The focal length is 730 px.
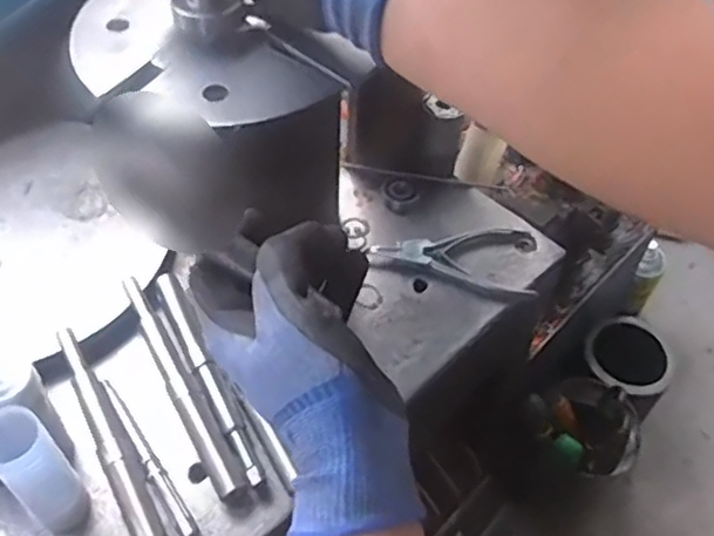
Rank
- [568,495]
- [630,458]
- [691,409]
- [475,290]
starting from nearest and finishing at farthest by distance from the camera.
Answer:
[475,290] < [630,458] < [568,495] < [691,409]

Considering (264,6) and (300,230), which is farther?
(264,6)

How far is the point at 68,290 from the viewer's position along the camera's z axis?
1.807 ft

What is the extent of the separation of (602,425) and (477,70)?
23.64 inches

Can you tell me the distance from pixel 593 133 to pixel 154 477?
340mm

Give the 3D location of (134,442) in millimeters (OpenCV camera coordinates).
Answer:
(-149, 117, 488)

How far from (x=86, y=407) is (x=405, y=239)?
0.292 meters

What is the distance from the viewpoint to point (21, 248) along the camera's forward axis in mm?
578

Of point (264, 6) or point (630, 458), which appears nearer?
point (264, 6)

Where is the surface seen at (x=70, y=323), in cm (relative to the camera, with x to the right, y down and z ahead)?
(-20.8, 4.0, 52.8)

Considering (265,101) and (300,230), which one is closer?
(300,230)

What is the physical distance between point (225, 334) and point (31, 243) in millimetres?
298

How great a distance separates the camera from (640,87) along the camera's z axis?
314mm

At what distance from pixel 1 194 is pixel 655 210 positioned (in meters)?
0.512

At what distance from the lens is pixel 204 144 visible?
0.460 meters

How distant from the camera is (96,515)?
0.467 metres

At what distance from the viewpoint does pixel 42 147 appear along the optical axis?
25.26 inches

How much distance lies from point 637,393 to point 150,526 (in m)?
0.617

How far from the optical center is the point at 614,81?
1.066 ft

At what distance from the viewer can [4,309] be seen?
1.771 feet

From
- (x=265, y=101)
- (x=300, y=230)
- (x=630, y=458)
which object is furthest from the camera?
(x=630, y=458)

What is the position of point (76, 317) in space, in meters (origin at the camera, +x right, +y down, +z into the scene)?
(-0.205, 0.036, 0.532)

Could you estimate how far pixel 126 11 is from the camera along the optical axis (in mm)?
488
